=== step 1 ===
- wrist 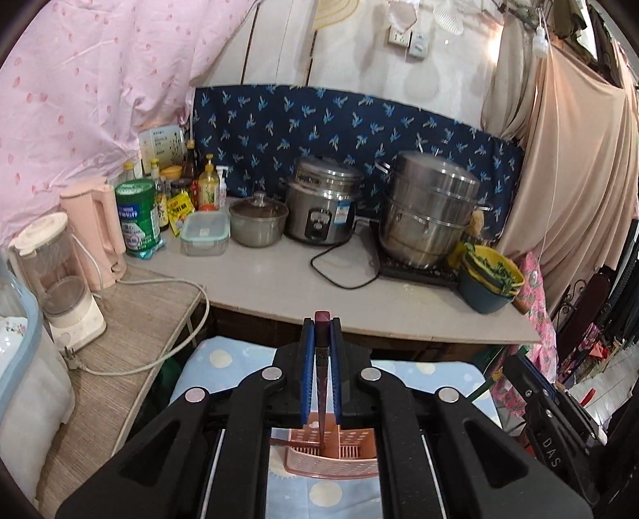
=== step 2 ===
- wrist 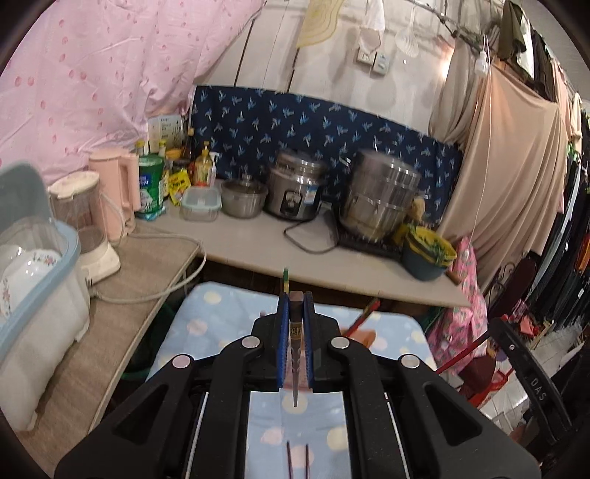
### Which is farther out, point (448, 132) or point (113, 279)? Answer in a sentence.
It would be point (448, 132).

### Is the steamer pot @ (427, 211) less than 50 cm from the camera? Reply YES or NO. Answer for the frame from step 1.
NO.

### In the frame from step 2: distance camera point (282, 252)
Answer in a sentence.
The camera is 74.1 cm from point (282, 252).

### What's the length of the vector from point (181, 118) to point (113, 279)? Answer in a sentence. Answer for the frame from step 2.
I get 90.7 cm.

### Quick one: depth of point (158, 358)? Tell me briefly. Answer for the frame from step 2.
35.4 cm, roughly.

